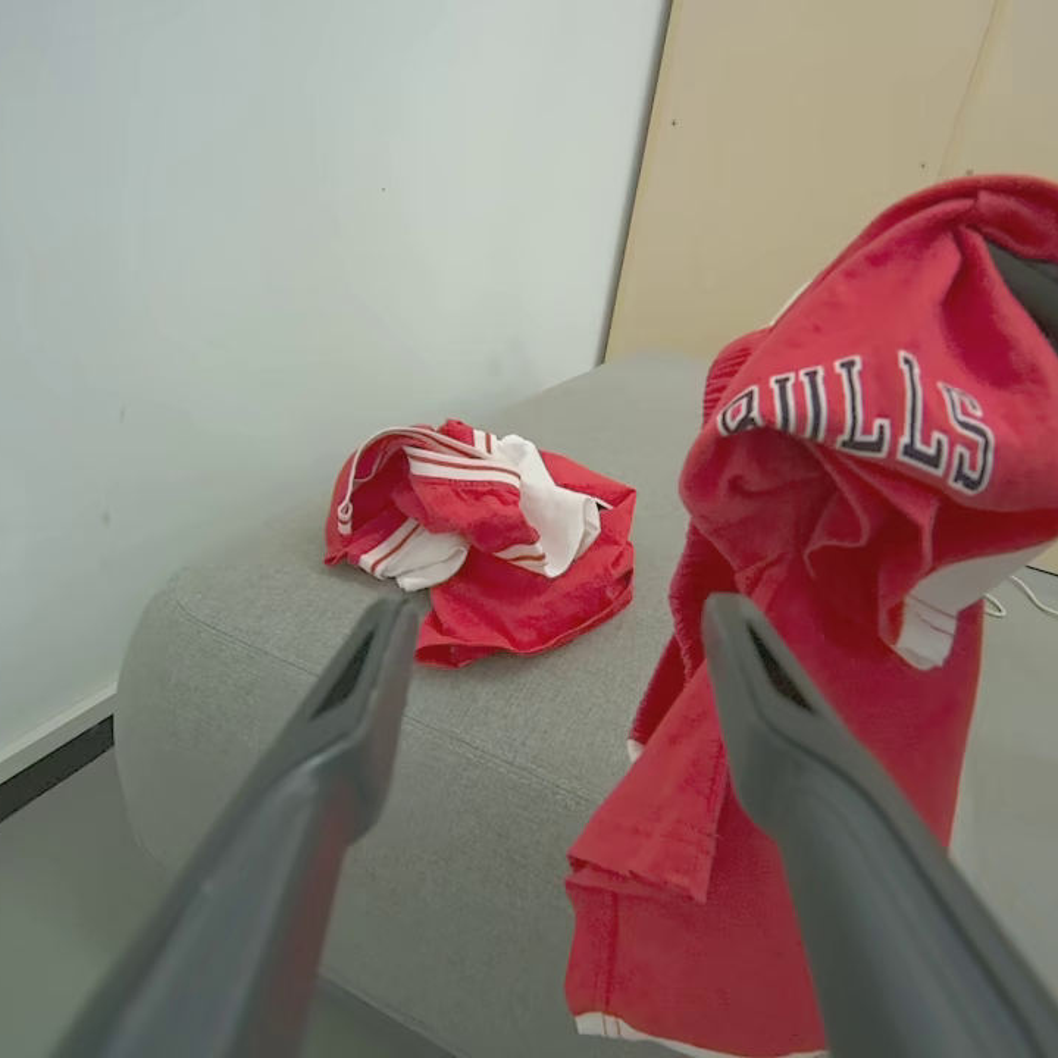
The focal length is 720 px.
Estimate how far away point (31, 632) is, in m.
0.634
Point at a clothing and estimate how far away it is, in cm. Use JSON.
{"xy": [473, 519], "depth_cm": 42.5}
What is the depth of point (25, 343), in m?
0.547
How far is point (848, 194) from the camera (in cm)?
122.5
